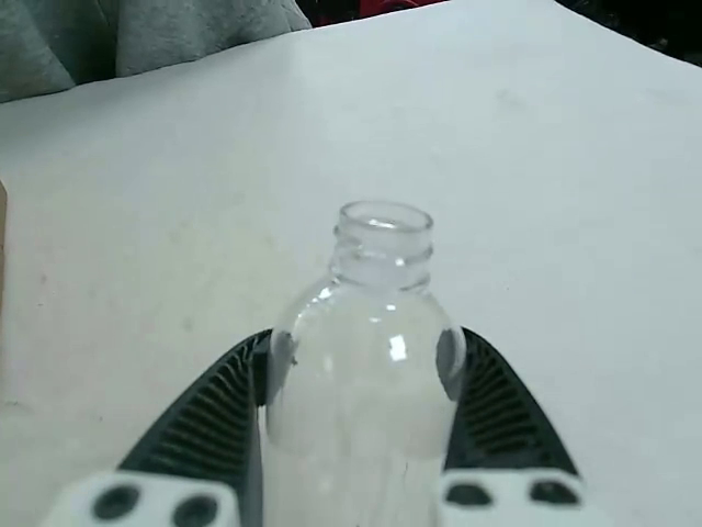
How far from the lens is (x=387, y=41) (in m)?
0.435

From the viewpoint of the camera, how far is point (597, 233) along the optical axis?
286 millimetres

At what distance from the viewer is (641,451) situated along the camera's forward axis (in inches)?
7.96

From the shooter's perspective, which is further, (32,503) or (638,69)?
(638,69)

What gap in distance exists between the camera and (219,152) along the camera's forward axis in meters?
0.337

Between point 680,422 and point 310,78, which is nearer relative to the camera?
point 680,422

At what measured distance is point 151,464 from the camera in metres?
0.084

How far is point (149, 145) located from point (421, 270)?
0.214 m

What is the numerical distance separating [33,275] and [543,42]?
426 mm

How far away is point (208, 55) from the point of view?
0.431 metres

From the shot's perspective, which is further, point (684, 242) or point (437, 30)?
point (437, 30)

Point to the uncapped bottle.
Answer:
(366, 396)

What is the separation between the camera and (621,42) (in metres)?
0.436

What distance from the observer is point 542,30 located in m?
0.448

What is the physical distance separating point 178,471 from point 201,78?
0.374 metres

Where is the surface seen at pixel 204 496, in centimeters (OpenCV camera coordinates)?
(-2.3, 3.4, 7.3)

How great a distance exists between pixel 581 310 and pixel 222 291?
185 mm

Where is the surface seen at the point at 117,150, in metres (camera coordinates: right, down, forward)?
(-0.165, -0.077, 0.338)
